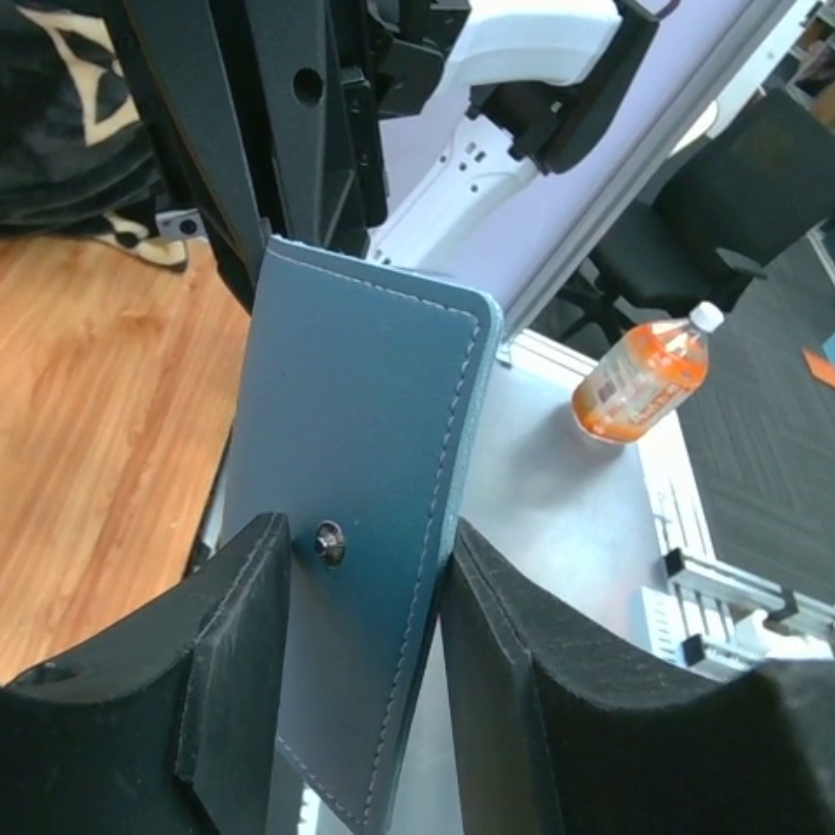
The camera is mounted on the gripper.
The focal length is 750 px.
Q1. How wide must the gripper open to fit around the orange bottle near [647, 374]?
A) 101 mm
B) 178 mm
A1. A) 101 mm

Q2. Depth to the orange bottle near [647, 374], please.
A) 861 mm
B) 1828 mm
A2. A) 861 mm

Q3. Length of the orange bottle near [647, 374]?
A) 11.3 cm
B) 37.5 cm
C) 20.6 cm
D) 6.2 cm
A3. C) 20.6 cm

